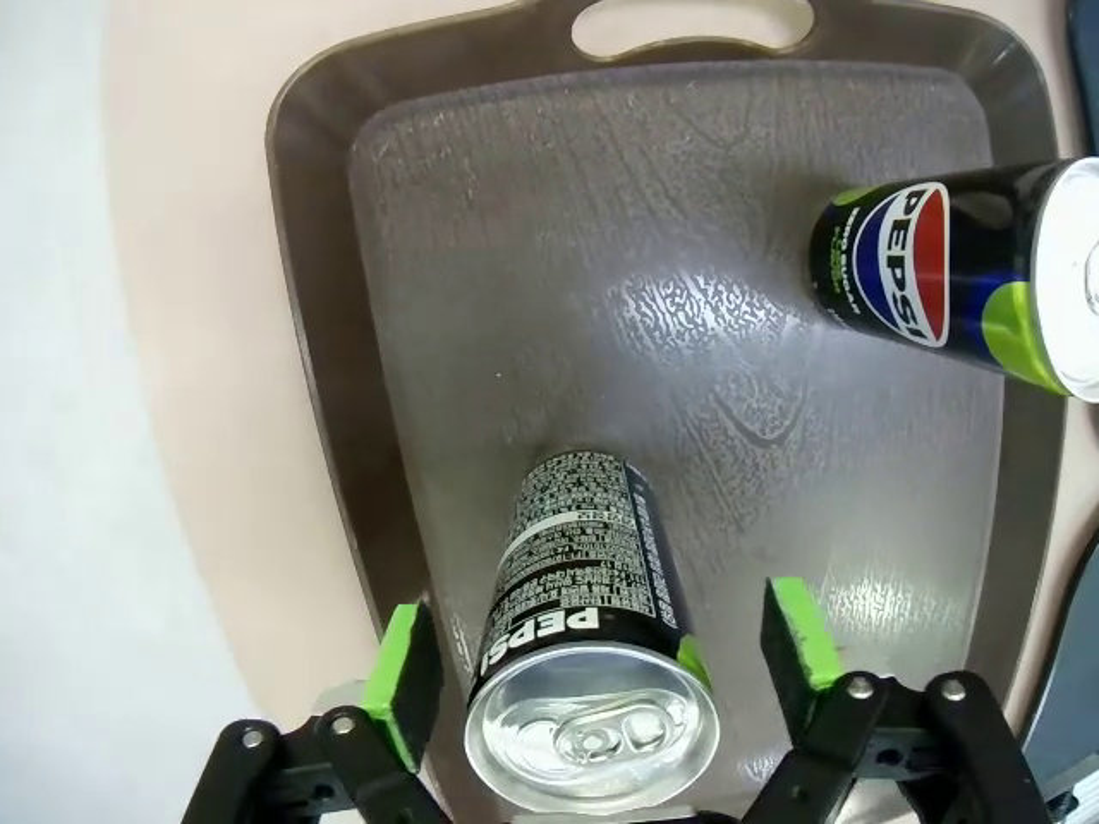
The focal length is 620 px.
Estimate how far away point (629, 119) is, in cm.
18.5
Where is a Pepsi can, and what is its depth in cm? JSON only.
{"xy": [582, 646], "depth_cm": 11.1}
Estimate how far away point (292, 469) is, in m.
0.222
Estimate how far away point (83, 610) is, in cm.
24.5
